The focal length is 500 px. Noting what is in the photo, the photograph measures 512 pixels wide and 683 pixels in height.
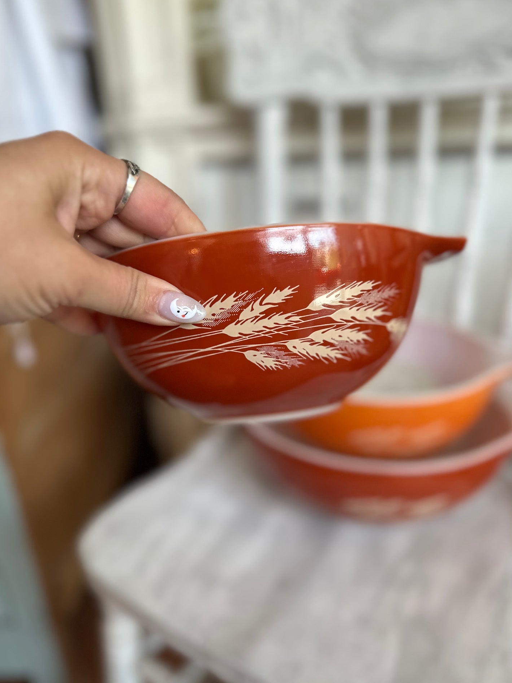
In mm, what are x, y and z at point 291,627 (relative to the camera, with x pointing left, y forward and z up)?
(-25, 361, -204)

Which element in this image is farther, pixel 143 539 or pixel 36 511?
pixel 36 511

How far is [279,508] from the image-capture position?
48 cm

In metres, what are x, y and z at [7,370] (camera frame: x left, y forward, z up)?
(0.35, 0.71, -0.04)

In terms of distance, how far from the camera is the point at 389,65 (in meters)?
0.52

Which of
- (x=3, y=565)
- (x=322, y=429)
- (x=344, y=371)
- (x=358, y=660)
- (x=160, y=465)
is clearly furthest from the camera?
(x=160, y=465)

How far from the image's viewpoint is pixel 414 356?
51 cm

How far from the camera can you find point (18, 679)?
3.05 ft

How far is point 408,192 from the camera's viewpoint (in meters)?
0.68

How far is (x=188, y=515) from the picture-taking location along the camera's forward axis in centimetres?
47

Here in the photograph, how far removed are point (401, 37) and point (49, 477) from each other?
78 cm

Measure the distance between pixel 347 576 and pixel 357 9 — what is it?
1.78 ft

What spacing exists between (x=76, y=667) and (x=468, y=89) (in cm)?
108

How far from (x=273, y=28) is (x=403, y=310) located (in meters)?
0.48

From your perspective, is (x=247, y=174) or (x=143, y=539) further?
(x=247, y=174)

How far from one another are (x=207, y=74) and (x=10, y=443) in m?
0.63

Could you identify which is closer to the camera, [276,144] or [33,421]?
[276,144]

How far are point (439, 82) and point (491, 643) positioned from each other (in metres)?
0.50

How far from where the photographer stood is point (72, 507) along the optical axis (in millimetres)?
897

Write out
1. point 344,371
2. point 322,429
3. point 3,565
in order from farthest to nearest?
point 3,565 → point 322,429 → point 344,371

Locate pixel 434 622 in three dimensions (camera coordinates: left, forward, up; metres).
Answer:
(-0.13, 0.36, -0.20)

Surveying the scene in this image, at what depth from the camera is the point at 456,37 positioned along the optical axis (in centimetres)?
49

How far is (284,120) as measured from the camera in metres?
0.70
